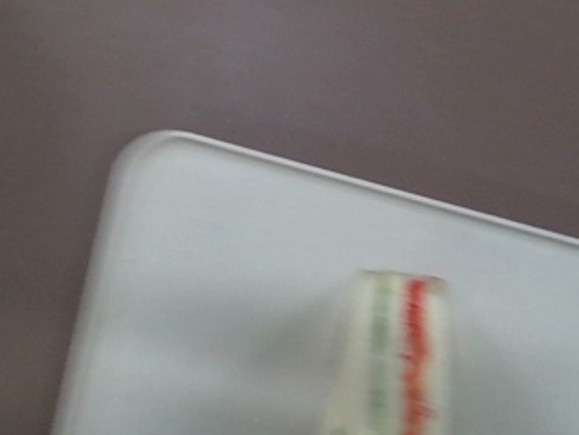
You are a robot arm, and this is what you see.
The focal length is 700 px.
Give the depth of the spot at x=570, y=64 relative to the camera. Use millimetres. About 395 millimetres.
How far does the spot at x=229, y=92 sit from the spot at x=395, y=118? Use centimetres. About 9.4 centimetres.
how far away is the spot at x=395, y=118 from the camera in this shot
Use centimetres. About 39.8 centimetres.
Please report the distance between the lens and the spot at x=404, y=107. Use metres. About 0.397 metres.
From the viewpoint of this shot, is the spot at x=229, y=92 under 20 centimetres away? No.
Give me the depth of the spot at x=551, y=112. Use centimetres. About 39.7 centimetres.
